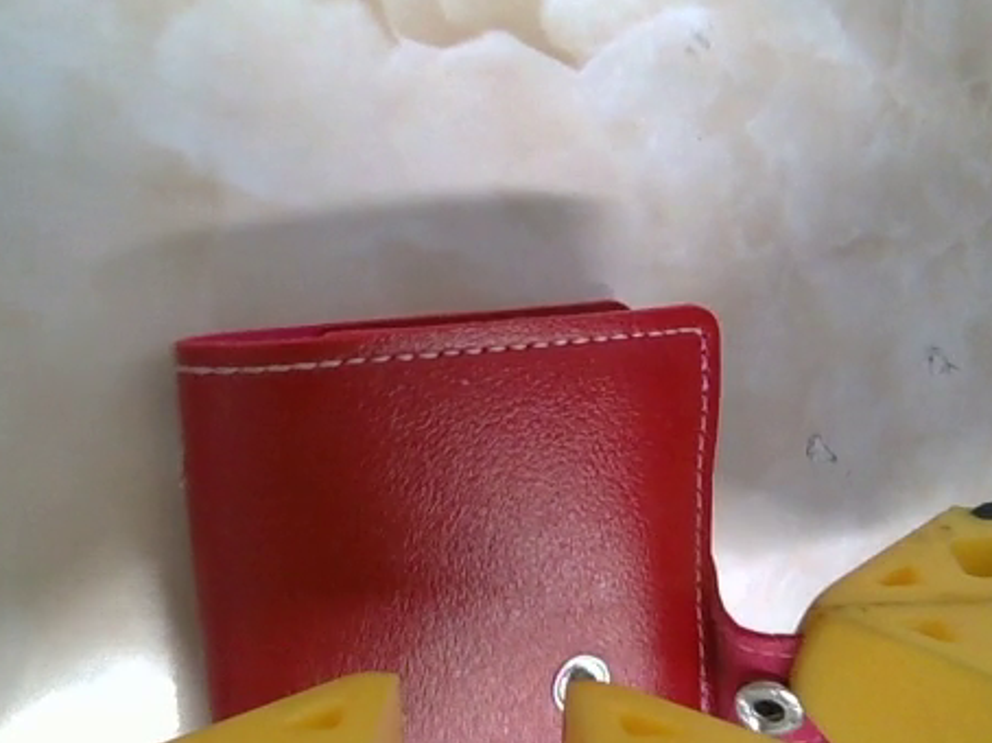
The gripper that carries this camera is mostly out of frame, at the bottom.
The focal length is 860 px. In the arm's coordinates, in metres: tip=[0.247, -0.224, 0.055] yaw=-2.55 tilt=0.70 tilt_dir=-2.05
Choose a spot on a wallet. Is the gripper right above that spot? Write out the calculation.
Wallet: at (459, 505)
Going straight down, the gripper lands at: (383, 650)
Error right in the picture ≈ 0.010 m
Error up in the picture ≈ 0.019 m
Picture right, in the arm's axes = (cos(yaw), sin(yaw)) = (cos(-2.55), sin(-2.55)) = (-0.830, -0.558)
Picture up, in the arm's axes = (-sin(yaw), cos(yaw)) = (0.558, -0.830)
Move = error right × picture right + error up × picture up = 0.010 × (-0.830, -0.558) + 0.019 × (0.558, -0.830) = (0.002, -0.021) m
New position = tip + move = (0.247, -0.224) + (0.002, -0.021) = (0.249, -0.245) m
Distance to move = √(0.002² + (-0.021)²) = 0.021 m
Lined up (within 0.02 m)? 0.021 ≥ 0.02, so no
